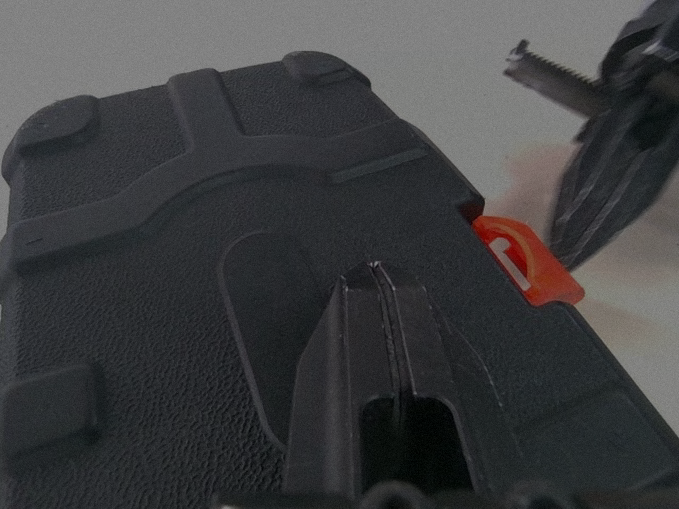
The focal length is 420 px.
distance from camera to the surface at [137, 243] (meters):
0.111
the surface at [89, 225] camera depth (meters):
0.112
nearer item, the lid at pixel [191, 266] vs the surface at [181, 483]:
surface at [181, 483]
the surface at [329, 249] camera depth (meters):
0.112
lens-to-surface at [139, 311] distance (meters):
0.100
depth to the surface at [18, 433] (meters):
0.081
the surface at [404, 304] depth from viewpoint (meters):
0.074
